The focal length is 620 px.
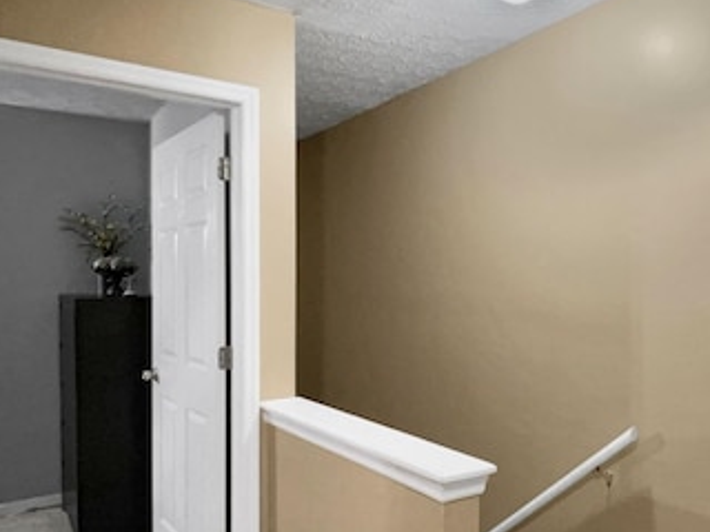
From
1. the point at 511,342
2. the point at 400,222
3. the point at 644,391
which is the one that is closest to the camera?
the point at 644,391

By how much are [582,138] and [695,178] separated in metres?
0.53

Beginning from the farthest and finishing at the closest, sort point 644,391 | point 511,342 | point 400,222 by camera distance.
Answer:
point 400,222, point 511,342, point 644,391

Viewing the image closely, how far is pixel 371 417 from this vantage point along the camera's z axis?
12.5 feet

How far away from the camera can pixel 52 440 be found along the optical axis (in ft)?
12.6

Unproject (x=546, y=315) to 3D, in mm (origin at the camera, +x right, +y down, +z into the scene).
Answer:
(819, 211, 2594)

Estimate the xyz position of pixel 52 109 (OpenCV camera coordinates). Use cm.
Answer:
(-179, -93, 384)

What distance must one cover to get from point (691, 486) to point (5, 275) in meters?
3.66

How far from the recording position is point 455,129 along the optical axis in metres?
3.13

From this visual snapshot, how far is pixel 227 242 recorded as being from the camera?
2.40m

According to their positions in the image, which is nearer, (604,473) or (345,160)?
(604,473)

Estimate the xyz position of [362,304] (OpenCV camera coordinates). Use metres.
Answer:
(0.06, 0.24, 3.94)

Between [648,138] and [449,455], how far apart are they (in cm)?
138

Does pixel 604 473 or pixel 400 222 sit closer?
pixel 604 473

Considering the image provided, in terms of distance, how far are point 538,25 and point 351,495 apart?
2000 millimetres

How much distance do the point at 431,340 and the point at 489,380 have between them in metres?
0.48

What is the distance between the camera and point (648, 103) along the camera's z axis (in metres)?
2.17

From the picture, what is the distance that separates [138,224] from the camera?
402cm

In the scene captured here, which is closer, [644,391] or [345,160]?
[644,391]

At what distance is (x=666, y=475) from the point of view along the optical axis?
81.7 inches

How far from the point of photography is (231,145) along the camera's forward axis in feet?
7.68

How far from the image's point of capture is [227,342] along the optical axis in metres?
2.37

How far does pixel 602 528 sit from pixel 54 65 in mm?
2473
